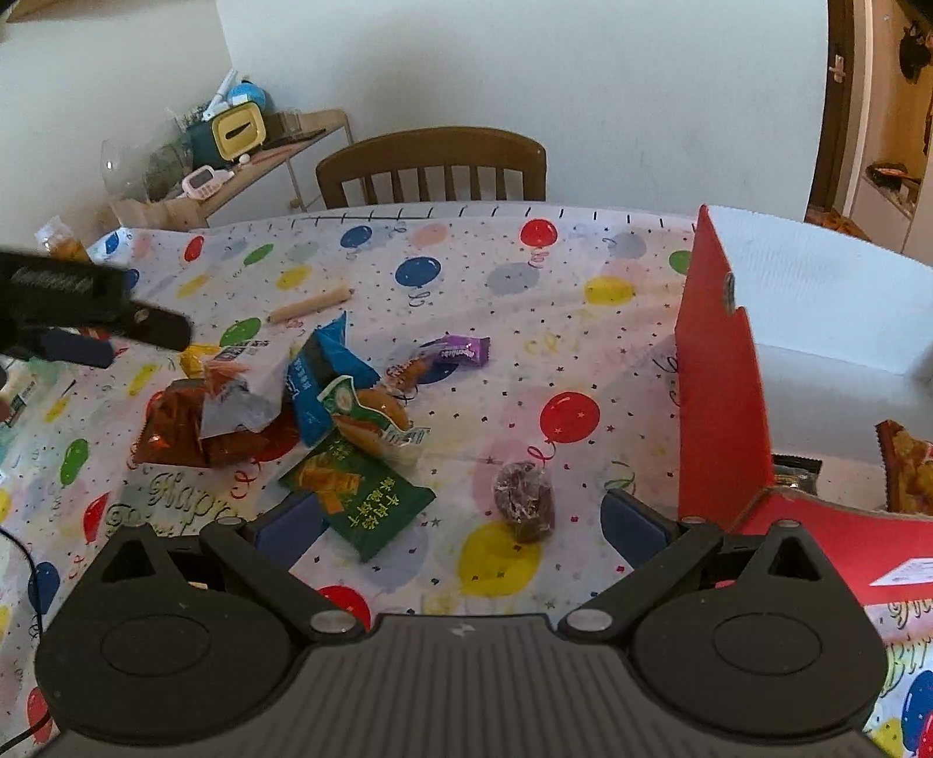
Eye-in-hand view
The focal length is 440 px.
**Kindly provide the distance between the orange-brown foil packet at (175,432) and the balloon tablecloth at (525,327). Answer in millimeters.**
About 257 millimeters.

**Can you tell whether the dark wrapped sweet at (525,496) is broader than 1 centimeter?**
Yes.

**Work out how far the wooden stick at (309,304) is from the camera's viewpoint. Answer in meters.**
About 0.38 meters.

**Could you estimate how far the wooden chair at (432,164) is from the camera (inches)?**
About 29 inches.

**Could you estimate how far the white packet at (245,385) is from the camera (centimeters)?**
About 23 centimeters.

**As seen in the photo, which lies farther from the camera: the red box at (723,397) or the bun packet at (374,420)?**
The bun packet.

